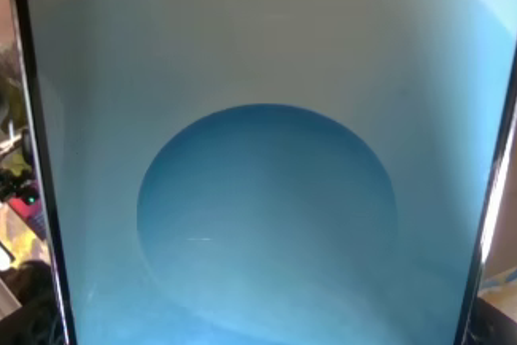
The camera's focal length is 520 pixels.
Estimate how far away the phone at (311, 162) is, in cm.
7.9
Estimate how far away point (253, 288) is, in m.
0.087
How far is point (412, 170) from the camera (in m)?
0.078
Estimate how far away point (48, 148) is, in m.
0.077
